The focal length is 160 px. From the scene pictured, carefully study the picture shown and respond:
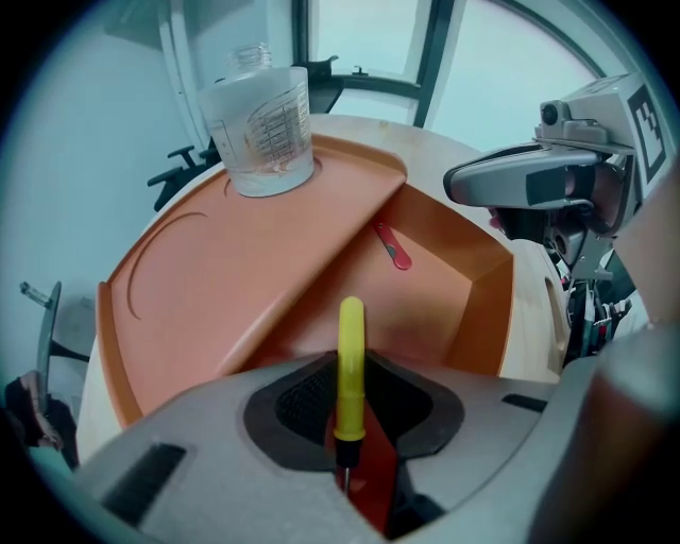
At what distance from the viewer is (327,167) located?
0.117m

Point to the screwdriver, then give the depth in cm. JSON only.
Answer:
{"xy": [352, 366], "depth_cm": 9.8}

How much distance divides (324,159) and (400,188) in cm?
7.1

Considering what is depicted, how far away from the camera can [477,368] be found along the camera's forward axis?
0.074 m

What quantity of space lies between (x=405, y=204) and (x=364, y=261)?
6.6 cm

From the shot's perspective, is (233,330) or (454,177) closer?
(233,330)

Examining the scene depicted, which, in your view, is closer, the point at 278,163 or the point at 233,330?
the point at 233,330

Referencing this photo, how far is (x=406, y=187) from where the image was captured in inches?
4.90

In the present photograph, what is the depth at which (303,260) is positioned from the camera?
0.238ft

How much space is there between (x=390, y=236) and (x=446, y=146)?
536 mm

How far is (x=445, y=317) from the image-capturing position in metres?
0.125

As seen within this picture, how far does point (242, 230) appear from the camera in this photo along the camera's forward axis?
0.081 metres

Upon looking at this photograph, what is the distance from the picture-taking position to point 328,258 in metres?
0.075

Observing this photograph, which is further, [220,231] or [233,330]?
[220,231]

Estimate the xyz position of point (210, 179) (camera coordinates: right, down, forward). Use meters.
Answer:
(-0.117, -0.082, 0.105)

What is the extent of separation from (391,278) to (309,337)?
0.084 metres

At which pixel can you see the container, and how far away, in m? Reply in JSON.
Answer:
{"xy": [243, 286], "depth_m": 0.065}

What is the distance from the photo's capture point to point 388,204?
0.149m

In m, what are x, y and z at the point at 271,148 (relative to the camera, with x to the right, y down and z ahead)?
(-0.040, -0.068, 0.071)
